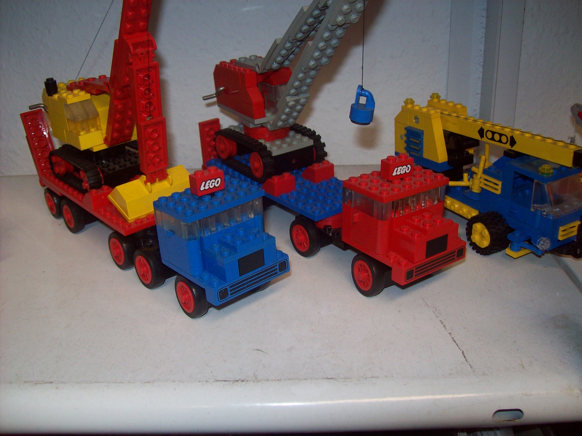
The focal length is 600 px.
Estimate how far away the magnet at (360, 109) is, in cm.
30.7
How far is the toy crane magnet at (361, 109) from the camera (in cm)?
30.7
